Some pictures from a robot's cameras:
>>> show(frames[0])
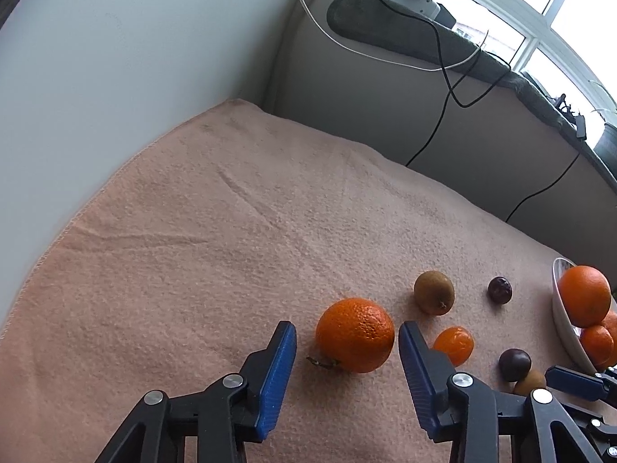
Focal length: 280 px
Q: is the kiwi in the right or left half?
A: right
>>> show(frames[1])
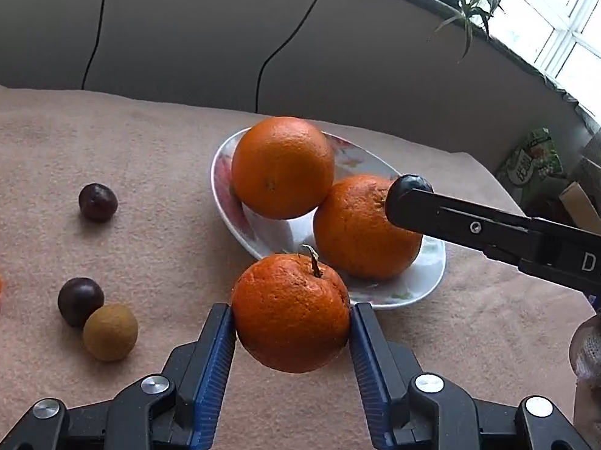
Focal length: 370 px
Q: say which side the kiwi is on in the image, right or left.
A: left
